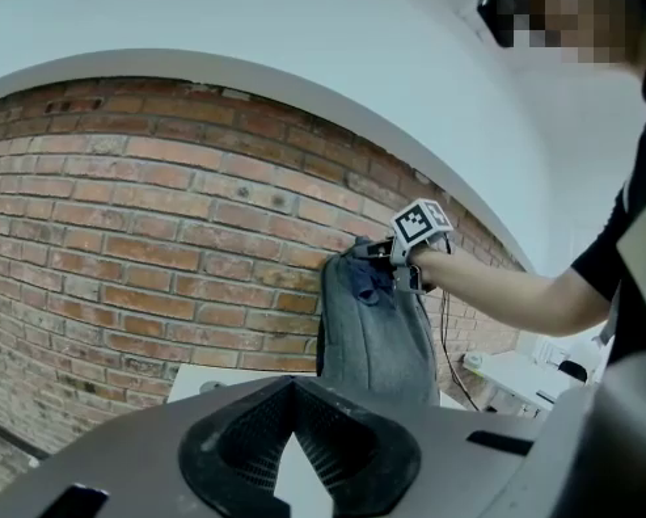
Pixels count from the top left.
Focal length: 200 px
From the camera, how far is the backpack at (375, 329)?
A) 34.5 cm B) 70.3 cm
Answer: A) 34.5 cm
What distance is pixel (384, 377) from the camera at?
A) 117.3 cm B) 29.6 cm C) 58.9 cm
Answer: B) 29.6 cm
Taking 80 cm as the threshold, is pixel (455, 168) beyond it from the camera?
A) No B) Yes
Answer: A) No
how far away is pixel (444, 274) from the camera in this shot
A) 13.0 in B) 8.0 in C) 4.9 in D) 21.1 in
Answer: A) 13.0 in
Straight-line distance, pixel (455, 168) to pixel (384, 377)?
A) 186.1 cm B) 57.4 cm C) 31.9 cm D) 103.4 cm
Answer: B) 57.4 cm
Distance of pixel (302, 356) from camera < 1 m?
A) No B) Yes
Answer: B) Yes
